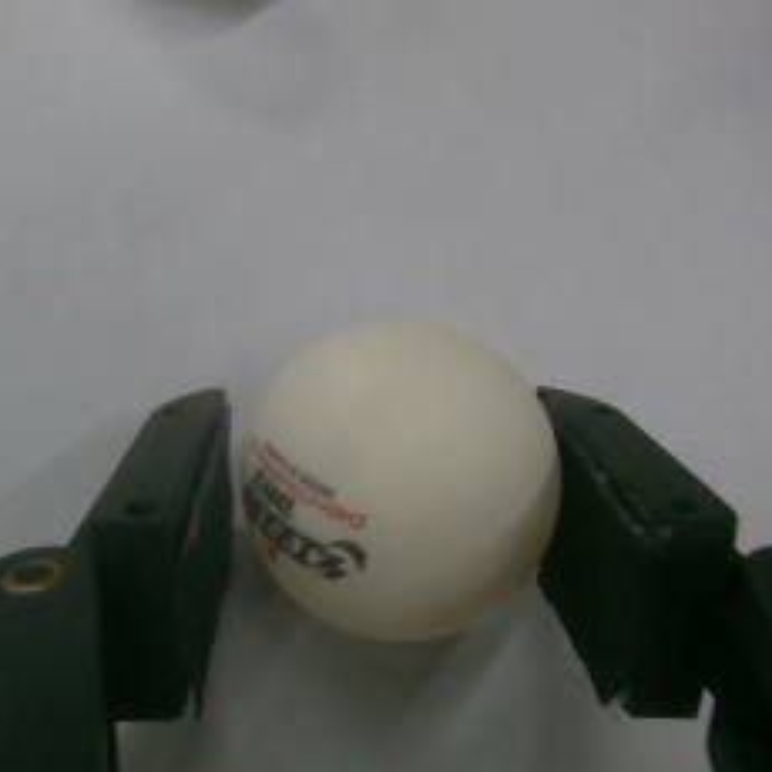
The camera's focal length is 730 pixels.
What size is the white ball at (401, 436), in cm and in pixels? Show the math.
Actual size ≈ 3.3 cm
Opposite edges: (401, 323), (401, 639)
Size in pixels = 639 − 323 = 316 px
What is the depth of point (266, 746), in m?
0.10
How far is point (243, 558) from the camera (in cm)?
10.2
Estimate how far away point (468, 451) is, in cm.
6.9
